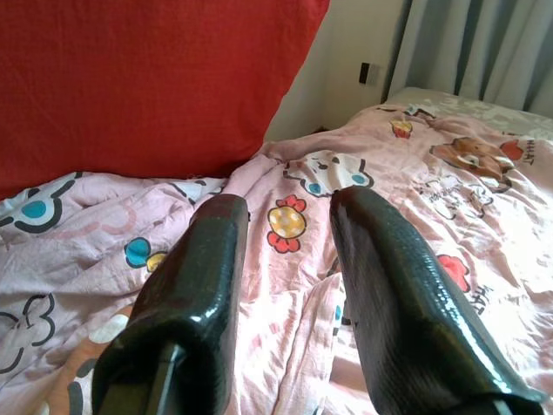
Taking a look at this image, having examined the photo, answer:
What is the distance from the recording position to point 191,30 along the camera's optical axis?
0.441 metres

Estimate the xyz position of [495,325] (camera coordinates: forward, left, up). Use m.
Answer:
(0.475, -0.298, -0.161)

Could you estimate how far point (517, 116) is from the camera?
110.0 centimetres

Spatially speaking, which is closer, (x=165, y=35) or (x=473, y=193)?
(x=165, y=35)

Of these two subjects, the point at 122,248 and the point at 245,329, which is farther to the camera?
the point at 122,248

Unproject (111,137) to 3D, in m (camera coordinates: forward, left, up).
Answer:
(0.487, 0.235, 0.099)

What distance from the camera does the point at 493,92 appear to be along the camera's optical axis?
119.4 cm

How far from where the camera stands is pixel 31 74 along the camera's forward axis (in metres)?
0.352

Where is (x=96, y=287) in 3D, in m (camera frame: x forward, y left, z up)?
(0.414, 0.217, -0.095)

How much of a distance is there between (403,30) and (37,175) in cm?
125.3

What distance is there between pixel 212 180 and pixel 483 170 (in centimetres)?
61.9

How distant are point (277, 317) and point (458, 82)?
122.2 cm

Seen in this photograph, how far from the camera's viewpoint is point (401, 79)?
4.303ft

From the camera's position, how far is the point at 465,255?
1.900 feet

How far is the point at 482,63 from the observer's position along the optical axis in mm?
1160

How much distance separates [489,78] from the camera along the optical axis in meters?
1.187

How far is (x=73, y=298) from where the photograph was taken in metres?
0.408

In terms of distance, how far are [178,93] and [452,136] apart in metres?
0.743

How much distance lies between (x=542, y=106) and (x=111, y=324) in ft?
4.516

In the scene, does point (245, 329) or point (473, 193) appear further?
point (473, 193)

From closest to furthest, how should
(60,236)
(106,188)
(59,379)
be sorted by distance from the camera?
(59,379) → (60,236) → (106,188)

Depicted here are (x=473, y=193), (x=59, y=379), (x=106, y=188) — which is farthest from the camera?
(x=473, y=193)

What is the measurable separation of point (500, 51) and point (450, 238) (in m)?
0.863
